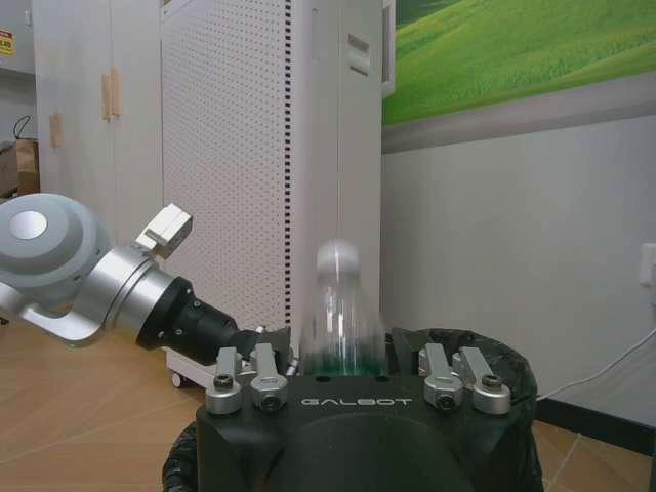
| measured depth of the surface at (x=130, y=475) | 30 inches |
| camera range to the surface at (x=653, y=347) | 32 inches |
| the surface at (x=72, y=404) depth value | 41 inches |
